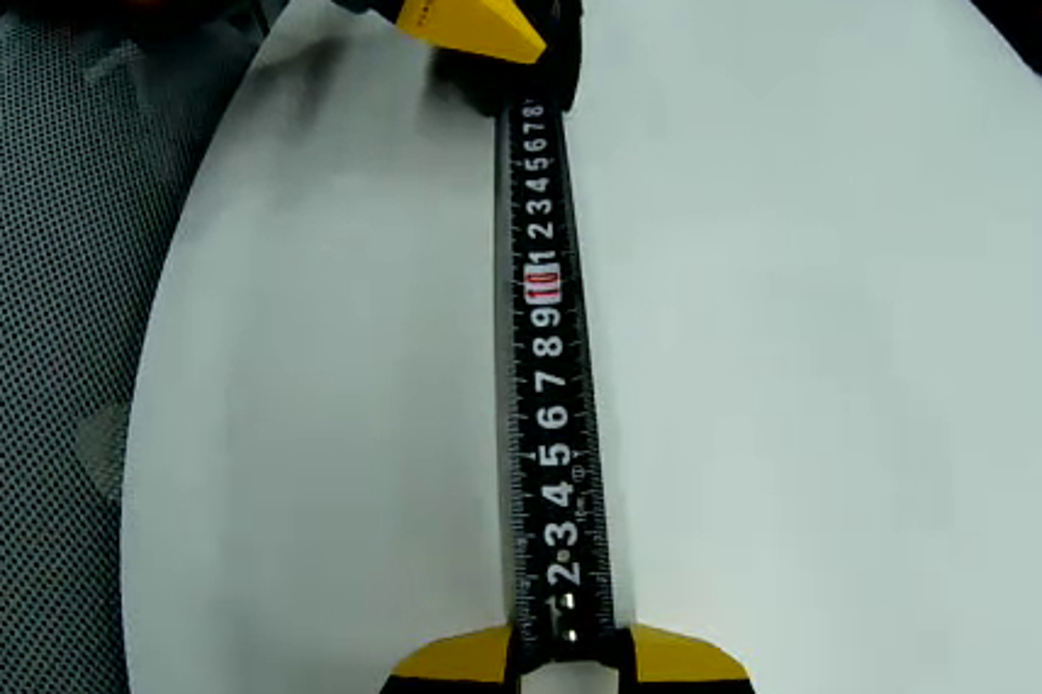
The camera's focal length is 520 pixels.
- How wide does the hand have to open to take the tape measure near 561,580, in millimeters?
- 22 mm
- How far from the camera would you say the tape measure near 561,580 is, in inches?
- 4.3 in
